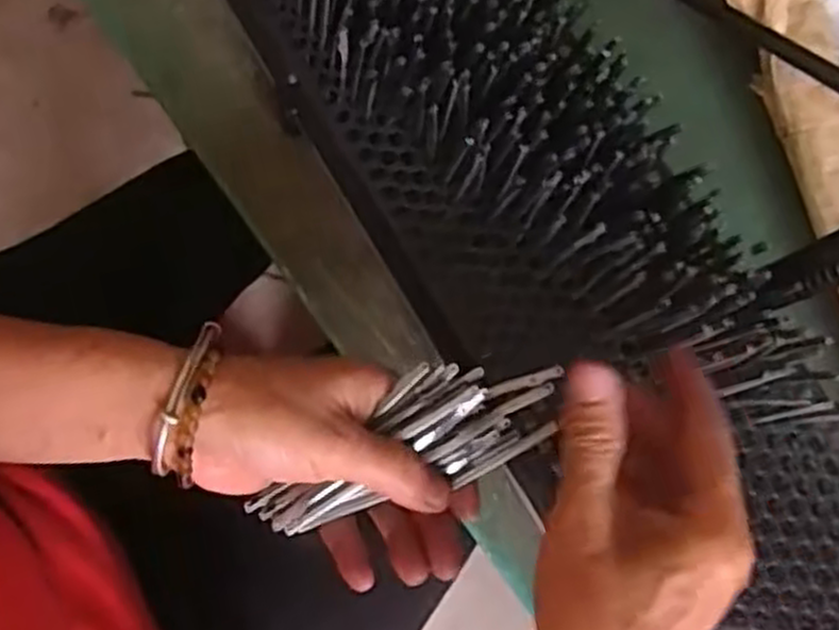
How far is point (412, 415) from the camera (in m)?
0.34
